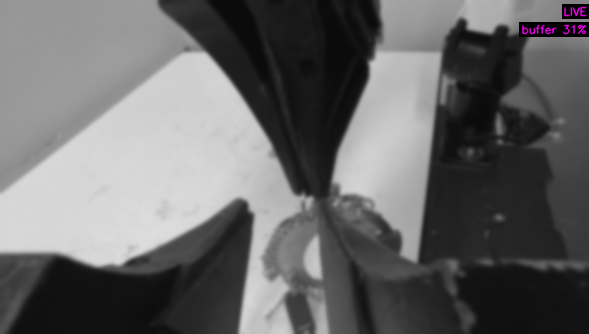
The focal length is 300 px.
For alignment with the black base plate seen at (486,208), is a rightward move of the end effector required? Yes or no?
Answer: Yes.
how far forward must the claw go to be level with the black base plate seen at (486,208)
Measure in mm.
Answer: Roughly 110 mm.
